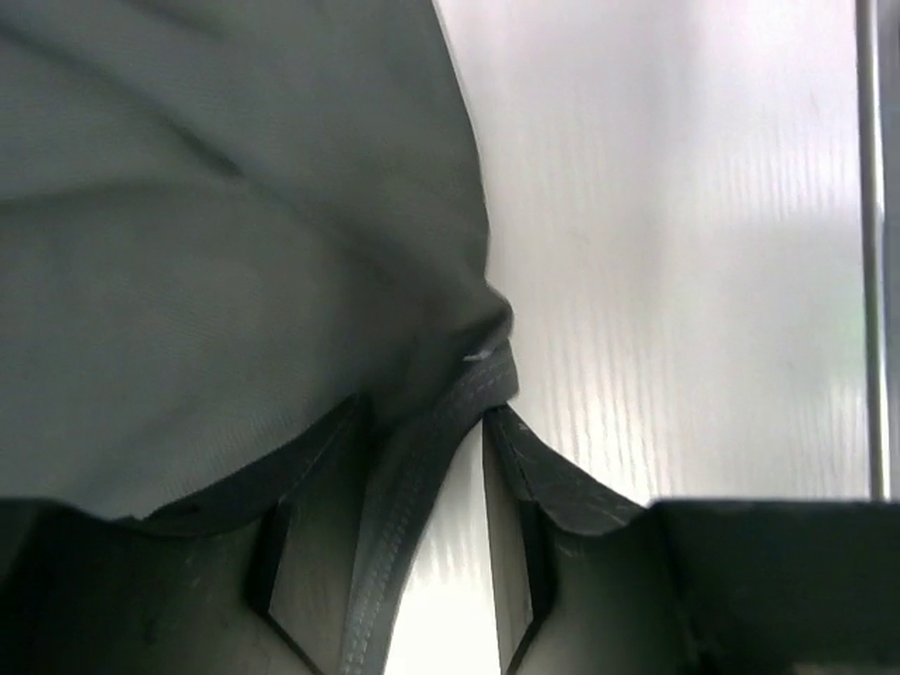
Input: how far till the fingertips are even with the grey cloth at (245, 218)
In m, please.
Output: approx. 0.032 m
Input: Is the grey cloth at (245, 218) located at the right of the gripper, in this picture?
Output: no
